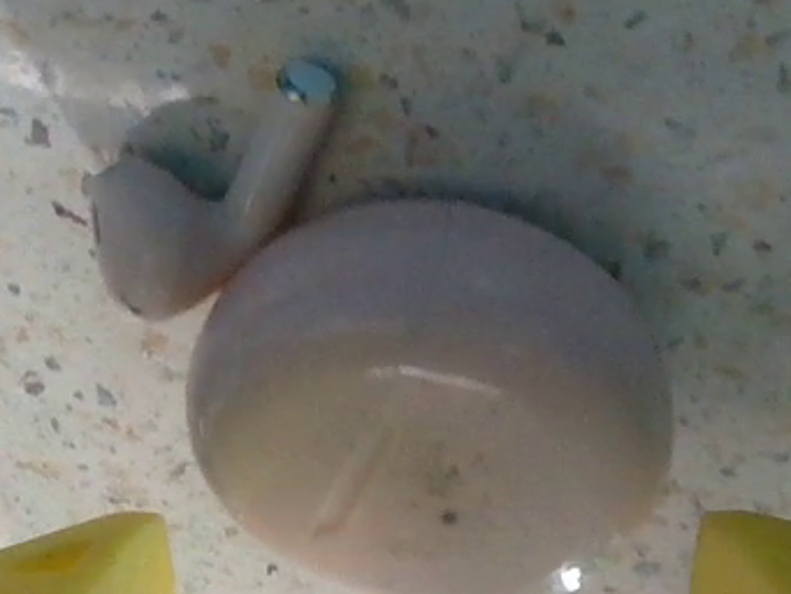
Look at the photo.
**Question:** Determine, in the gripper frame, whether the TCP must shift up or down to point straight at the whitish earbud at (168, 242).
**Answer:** The gripper should go up.

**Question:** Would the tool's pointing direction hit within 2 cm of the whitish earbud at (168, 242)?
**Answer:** No.

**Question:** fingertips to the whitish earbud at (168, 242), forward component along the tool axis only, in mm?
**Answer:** About 9 mm, forward only.

